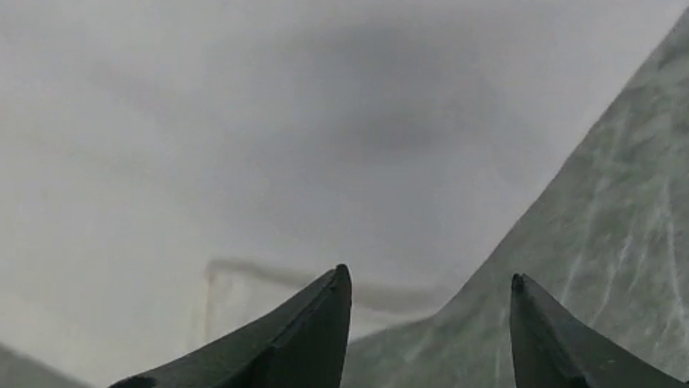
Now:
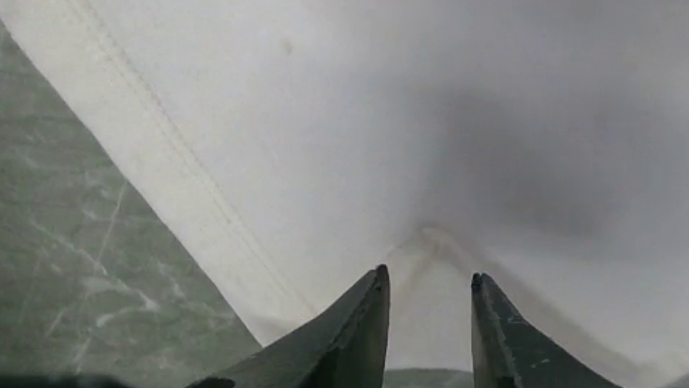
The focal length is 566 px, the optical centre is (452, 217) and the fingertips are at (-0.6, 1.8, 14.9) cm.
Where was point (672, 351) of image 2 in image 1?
[443, 269]
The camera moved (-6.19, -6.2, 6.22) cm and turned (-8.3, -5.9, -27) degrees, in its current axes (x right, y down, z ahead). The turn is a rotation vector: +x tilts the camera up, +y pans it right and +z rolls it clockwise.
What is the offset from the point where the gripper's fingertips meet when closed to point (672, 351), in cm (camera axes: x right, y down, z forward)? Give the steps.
In image 1: (443, 269)
Lens distortion: small
Corrected for the turn = (443, 269) rotated by (8.3, 5.9, 27) degrees = (496, 194)
Shift in x = 496 − 672 = -176 px
Pixels from centre = 496 − 452 = 44 px
Depth = (focal length × move right − pixels from centre × move ahead) ÷ shift = (566 × (-6.19) − 44 × 6.22) ÷ (-176) = (-3503.54 − 273.68) ÷ (-176) = -3777.22 ÷ (-176) = 21.5 cm
Right of the camera = (x − centre x) × depth ÷ focal length = (672 − 452) × 21.5 ÷ 566 = 8.4 cm
Down from the camera = (y − centre y) × depth ÷ focal length = (351 − 217) × 21.5 ÷ 566 = 5.1 cm
From the fingertips = (right, down, depth) − fingertips = (8.4, 5.1, 21.5) − (-0.6, 1.8, 14.9) = (9.0, 3.3, 6.6) cm
Between the fingers? no
